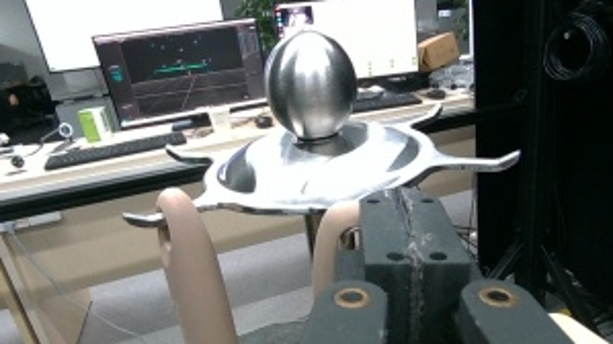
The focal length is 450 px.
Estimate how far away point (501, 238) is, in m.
1.597
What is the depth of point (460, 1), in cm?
534.6
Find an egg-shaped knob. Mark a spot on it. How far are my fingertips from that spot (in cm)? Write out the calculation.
Where the fingertips would meet: pixel (397, 224), depth: about 11.4 cm
Egg-shaped knob: pixel (310, 82), depth: about 14.2 cm
Forward = object depth - fingertip depth = 14.2 - 11.4 = 2.8 cm
Right of the fingertips: about -2.5 cm
Down from the fingertips: about -4.3 cm
Distance = sqrt(forward^2 + right^2 + down^2) = sqrt(2.8^2 + (-2.5)^2 + (-4.3)^2) = 5.7 cm
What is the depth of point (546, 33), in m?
1.255
